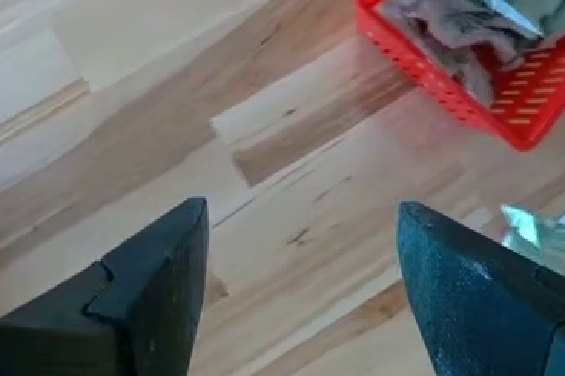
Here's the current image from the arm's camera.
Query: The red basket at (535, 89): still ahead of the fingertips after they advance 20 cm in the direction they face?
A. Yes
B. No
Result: B.
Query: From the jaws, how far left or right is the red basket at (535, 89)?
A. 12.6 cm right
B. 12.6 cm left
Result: A.
